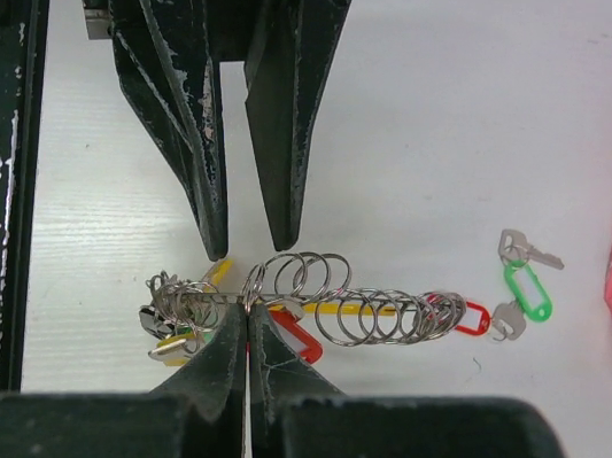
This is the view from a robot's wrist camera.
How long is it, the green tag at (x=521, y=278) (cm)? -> 4.8 cm.
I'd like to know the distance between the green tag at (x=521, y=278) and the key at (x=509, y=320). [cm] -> 3.3 cm.
